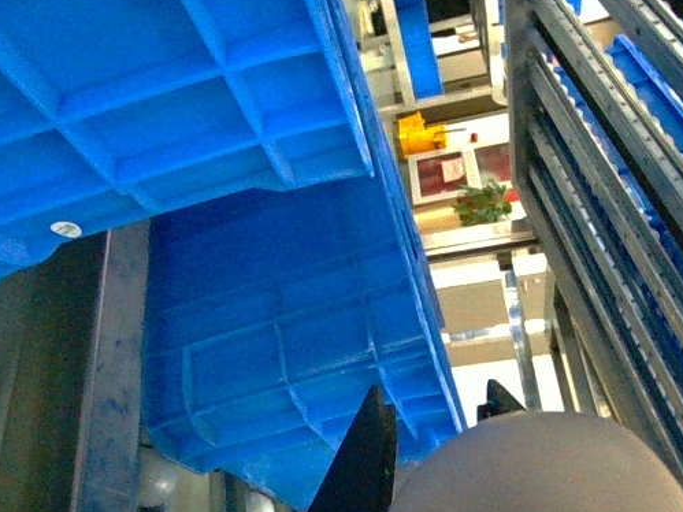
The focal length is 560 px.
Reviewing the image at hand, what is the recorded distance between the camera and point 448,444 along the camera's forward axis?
0.259 ft

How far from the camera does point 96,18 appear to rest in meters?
0.133

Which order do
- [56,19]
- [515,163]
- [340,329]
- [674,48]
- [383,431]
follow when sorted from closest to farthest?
[383,431] < [56,19] < [340,329] < [674,48] < [515,163]

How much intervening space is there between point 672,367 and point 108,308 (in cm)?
87.2

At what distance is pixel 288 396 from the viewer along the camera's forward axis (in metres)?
0.287

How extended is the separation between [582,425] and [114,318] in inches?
9.54

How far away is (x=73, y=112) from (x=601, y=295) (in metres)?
1.075

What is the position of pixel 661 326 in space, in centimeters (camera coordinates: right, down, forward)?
(52.2, 11.5, 86.0)

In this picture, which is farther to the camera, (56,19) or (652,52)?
(652,52)

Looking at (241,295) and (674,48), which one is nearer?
(241,295)

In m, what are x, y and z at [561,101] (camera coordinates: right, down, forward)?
(0.390, -0.273, 0.960)

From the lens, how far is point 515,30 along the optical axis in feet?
3.289

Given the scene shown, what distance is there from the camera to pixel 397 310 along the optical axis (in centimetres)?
28.8

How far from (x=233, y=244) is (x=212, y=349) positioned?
70 mm

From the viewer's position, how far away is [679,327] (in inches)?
29.24

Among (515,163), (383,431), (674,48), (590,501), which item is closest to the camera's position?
(590,501)

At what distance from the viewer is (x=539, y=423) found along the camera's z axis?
0.074 metres

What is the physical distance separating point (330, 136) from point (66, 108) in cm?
7.1

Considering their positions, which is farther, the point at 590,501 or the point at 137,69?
the point at 137,69

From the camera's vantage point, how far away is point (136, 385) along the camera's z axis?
0.274 m

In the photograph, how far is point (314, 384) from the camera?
0.283m

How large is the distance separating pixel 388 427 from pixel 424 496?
0.061 feet

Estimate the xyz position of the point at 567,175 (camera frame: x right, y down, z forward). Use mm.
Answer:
(437, -155, 1046)
